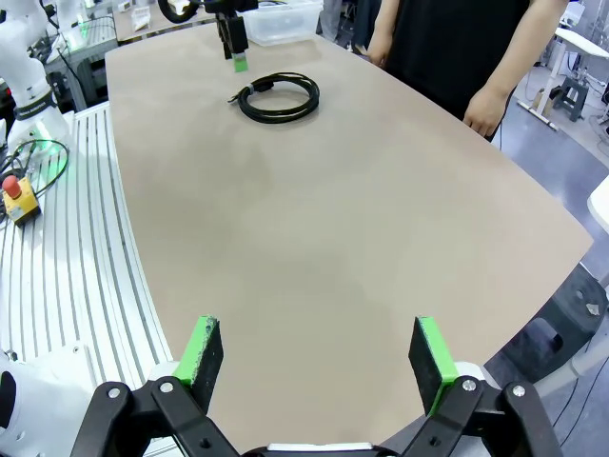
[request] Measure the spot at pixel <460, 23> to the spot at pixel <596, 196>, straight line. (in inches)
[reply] 19.7 inches.
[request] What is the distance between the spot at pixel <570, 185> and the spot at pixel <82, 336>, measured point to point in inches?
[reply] 108.6 inches.
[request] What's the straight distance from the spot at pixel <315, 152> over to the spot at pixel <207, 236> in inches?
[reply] 8.4 inches.
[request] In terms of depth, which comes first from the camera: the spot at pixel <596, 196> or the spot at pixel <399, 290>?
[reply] The spot at pixel <399, 290>.
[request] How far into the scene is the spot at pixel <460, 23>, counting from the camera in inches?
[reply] 25.6 inches.
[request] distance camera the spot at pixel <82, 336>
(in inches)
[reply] 17.5 inches.
